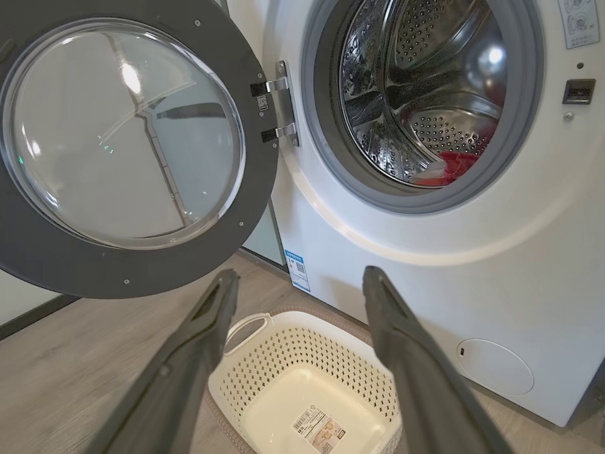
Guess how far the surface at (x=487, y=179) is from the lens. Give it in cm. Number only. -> 37.0
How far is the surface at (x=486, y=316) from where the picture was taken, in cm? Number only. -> 44.2
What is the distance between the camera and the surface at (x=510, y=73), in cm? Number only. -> 30.4
